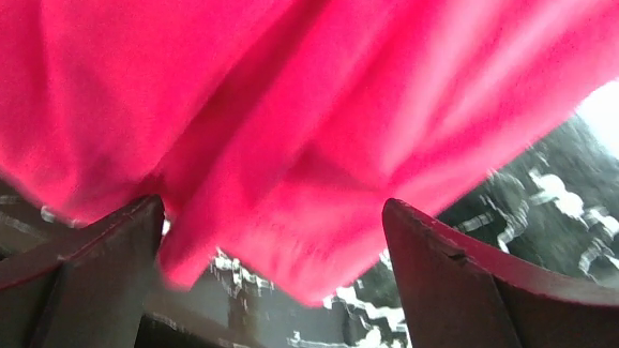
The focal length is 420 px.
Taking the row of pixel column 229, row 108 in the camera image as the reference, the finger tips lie below it.
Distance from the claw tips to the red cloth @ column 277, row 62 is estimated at 5 cm.
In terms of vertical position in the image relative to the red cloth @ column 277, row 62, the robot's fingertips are further down.
